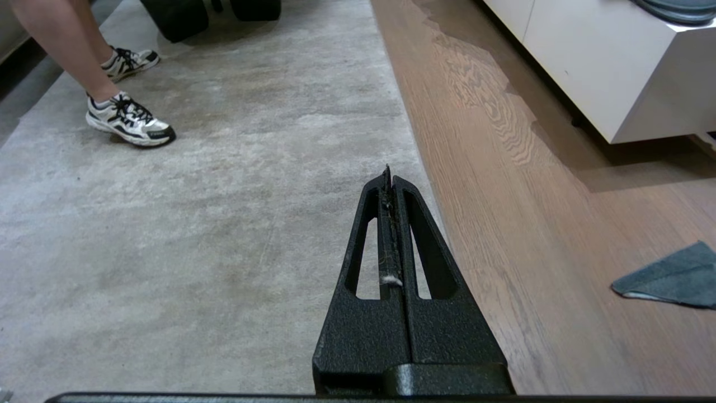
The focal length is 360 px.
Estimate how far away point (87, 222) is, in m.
1.010
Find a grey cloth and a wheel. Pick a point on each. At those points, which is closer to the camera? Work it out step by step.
Grey cloth: at (677, 280), depth: about 79.0 cm
Wheel: at (180, 27), depth: about 167.5 cm
Compare the depths: 79.0 < 167.5
Closer: grey cloth
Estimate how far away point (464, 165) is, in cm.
107.2
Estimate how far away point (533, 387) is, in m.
0.657
